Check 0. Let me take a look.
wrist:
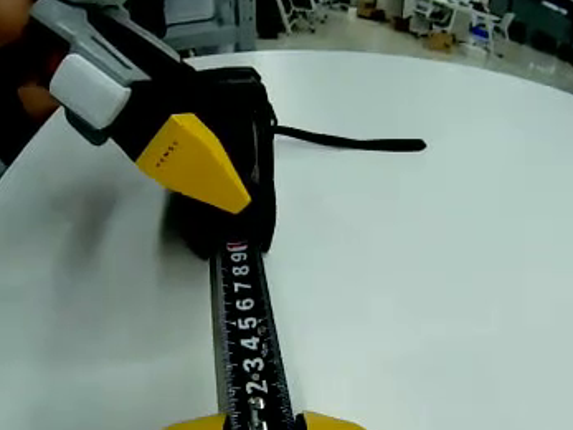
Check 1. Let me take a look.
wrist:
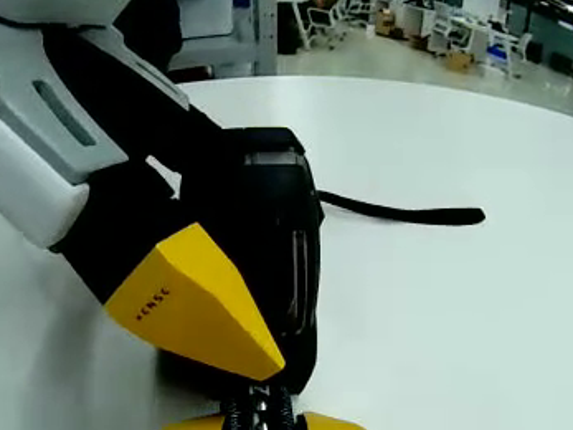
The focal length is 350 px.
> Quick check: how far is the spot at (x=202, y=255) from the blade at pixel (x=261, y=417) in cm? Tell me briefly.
Roughly 6.7cm in a straight line.
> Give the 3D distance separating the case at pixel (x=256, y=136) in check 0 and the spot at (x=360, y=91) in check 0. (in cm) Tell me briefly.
About 27.5cm apart.
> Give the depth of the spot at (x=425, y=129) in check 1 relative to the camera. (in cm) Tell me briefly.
The camera is 35.8cm from the spot at (x=425, y=129) in check 1.
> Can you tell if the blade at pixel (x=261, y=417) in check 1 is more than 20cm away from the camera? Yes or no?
No.
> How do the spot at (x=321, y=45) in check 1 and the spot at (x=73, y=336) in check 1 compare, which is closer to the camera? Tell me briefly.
The nearer one is the spot at (x=73, y=336) in check 1.
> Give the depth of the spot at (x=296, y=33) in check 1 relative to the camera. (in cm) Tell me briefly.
About 349.7cm.
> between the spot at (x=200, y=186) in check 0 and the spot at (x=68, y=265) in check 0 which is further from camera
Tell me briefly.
The spot at (x=68, y=265) in check 0 lies farther out.
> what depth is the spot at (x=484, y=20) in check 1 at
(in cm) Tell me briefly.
Approximately 375.4cm.
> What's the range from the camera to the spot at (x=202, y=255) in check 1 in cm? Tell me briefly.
The depth is 8.3cm.
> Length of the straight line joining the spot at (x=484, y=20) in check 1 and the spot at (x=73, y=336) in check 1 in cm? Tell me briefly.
Roughly 540.2cm.
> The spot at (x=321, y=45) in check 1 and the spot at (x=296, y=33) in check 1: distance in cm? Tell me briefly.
It's about 54.4cm.
